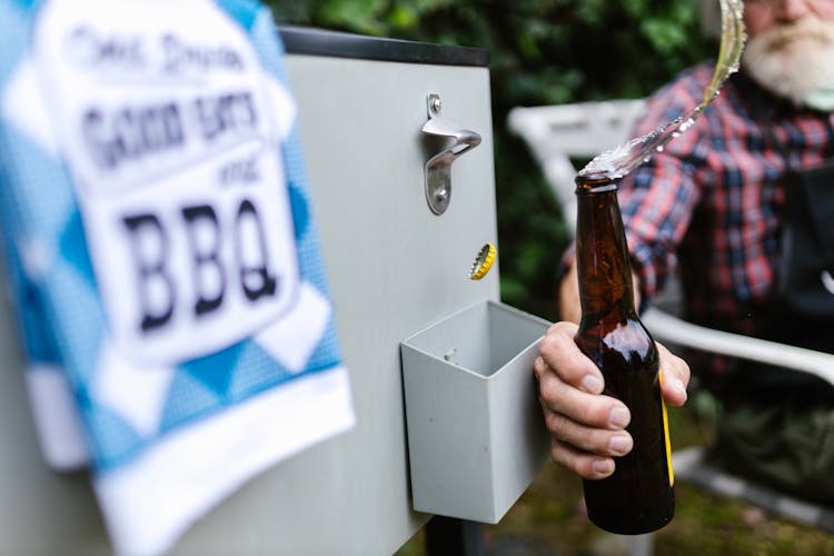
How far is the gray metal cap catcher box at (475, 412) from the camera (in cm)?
56.9
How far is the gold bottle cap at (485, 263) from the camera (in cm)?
63.4
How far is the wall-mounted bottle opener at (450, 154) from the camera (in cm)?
58.7
